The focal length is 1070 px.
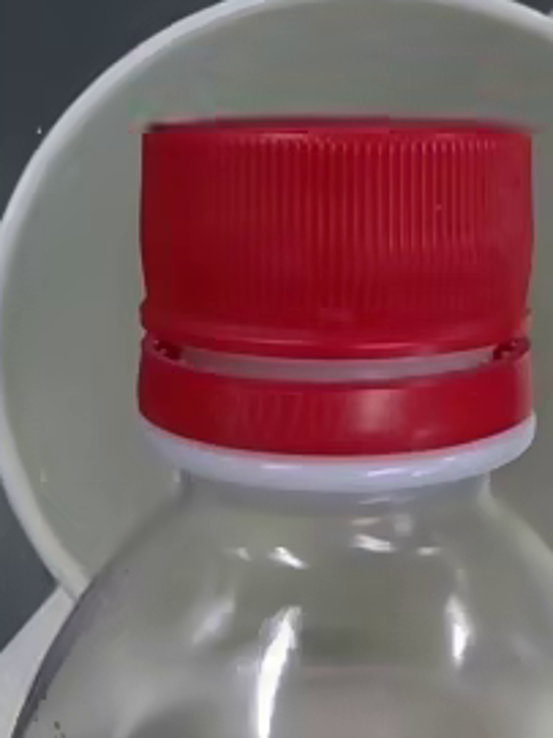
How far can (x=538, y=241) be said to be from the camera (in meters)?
0.370

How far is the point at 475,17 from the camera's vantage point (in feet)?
1.020

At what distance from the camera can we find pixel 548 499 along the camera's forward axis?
1.274 feet

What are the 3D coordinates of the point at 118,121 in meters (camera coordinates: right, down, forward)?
(-0.043, -0.068, 0.309)

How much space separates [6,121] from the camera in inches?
56.62

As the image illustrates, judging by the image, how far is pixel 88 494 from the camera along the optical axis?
30.6 cm

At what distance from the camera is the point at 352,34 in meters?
0.322

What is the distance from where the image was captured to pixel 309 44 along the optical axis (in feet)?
1.063

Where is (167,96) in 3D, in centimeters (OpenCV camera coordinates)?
(-3.0, -7.6, 31.6)

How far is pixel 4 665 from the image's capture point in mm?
474

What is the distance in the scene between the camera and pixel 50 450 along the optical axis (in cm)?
29.0
